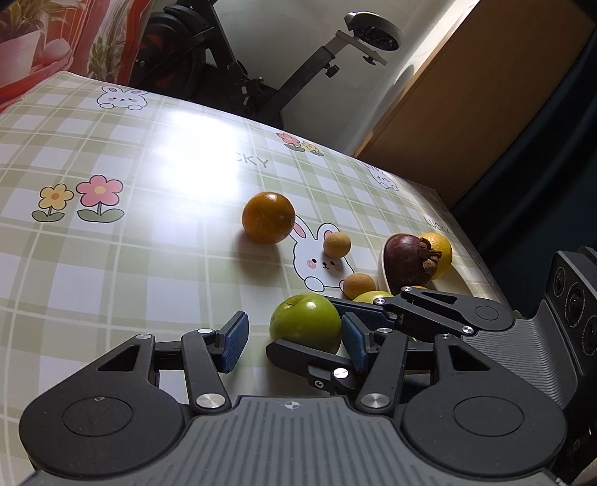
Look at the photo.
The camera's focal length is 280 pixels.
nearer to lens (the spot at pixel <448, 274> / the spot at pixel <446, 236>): The spot at pixel <448, 274>
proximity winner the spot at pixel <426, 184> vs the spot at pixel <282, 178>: The spot at pixel <282, 178>
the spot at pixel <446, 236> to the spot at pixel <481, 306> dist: 387 mm
